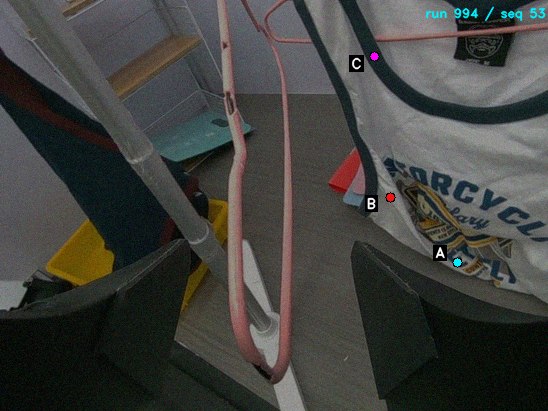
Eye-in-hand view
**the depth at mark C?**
297 mm or so.

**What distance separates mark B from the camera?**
About 411 mm.

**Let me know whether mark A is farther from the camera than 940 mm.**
nope

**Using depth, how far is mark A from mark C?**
Just about 301 mm.

